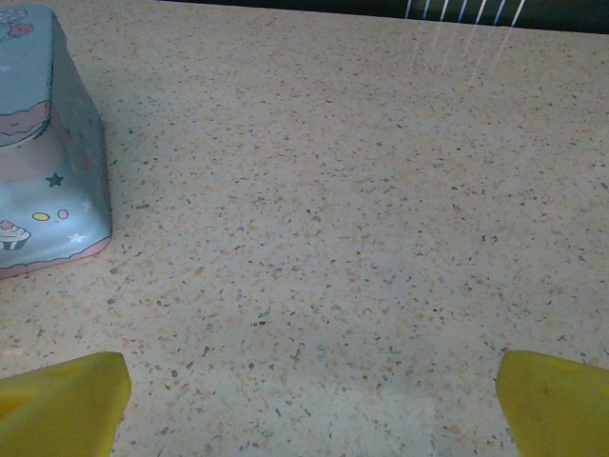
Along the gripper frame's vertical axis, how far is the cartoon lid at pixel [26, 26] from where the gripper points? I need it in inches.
3.3 in up
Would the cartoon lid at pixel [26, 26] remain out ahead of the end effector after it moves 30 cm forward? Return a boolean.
False
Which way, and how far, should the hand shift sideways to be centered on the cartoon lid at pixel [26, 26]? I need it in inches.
5.7 in left
